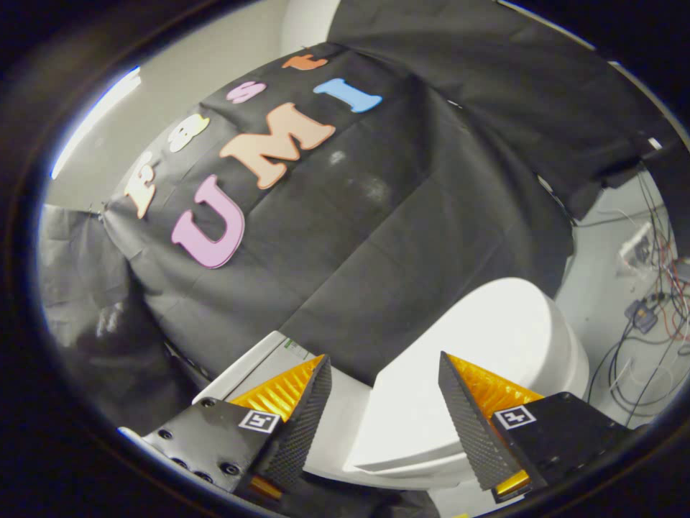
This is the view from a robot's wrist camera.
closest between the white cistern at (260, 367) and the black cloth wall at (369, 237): the white cistern
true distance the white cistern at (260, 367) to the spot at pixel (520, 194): 99.7cm
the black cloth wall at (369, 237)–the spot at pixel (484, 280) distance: 41.0cm
